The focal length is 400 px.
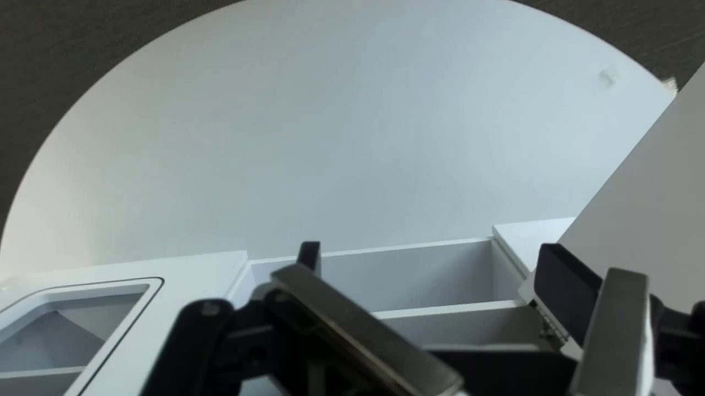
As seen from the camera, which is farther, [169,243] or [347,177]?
[169,243]

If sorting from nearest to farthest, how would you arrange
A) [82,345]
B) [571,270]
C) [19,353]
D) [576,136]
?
[571,270], [19,353], [82,345], [576,136]

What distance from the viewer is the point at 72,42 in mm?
1151

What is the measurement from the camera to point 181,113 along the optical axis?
43.8 cm

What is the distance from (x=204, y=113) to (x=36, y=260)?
0.956 feet

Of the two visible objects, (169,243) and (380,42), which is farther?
(169,243)

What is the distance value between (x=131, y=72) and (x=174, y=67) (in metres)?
0.047

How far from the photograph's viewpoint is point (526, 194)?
17.52 inches

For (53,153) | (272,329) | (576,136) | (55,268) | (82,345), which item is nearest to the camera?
(272,329)

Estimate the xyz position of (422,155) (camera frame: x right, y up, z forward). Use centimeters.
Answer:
(7.4, 4.9, 43.9)

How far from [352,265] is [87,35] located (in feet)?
3.878

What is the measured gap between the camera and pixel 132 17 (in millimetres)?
1126

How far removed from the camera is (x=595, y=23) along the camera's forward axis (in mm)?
1058

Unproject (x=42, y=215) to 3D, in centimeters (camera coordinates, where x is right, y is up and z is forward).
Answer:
(-37.0, -1.8, 48.1)

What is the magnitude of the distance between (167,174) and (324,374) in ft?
1.396

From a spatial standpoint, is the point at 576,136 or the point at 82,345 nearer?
the point at 82,345

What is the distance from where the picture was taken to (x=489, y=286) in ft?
1.324

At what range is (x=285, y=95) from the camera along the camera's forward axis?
42.7cm

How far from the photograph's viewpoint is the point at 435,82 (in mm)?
416

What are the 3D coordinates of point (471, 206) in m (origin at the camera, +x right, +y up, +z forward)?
(0.131, -0.007, 0.452)

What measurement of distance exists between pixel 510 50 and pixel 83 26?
1223 millimetres

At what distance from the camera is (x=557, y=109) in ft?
1.372

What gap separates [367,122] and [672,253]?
296 millimetres
